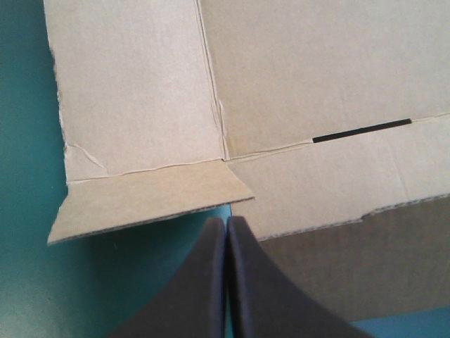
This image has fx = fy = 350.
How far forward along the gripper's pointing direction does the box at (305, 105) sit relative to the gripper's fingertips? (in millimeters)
149

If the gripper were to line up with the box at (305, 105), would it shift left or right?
right

